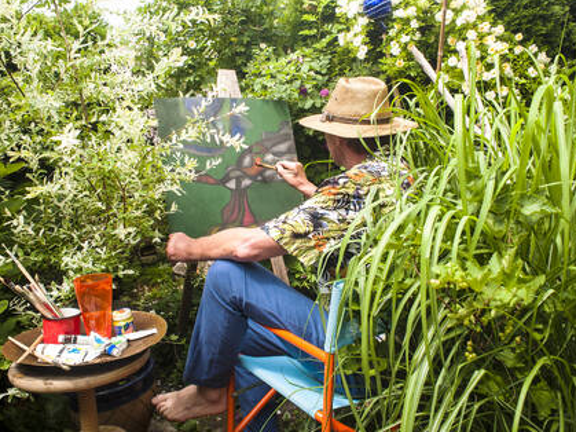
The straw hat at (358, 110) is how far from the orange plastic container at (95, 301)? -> 40.0 in
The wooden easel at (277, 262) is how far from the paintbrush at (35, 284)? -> 44.2 in
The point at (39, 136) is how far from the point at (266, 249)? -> 25.6 in
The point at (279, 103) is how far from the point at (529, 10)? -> 51.1 in
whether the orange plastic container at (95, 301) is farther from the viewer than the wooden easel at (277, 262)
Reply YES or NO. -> NO
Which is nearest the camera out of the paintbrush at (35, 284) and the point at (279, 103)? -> the paintbrush at (35, 284)
